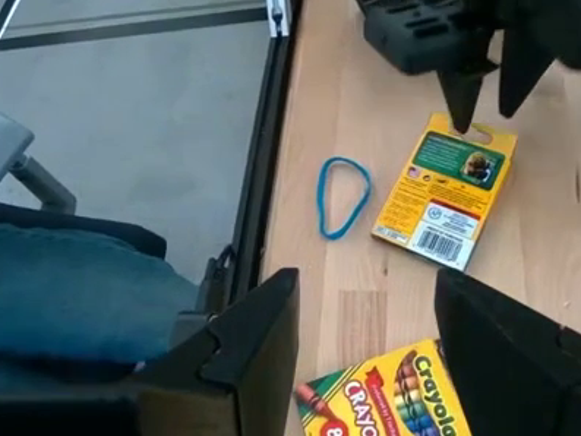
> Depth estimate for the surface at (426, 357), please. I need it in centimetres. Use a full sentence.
The surface at (426, 357) appears at a camera distance of 29.9 cm.
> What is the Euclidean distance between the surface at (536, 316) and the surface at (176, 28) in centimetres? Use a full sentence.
The segment joining the surface at (536, 316) and the surface at (176, 28) has a length of 192.7 cm.
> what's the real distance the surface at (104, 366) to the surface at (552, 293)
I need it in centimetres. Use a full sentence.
The vector from the surface at (104, 366) to the surface at (552, 293) has a length of 59.8 cm.
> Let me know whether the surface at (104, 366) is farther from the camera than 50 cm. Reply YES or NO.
YES.
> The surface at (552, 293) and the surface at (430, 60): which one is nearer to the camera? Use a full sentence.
The surface at (552, 293) and the surface at (430, 60) differ in depth, and the closer of them is the surface at (430, 60).
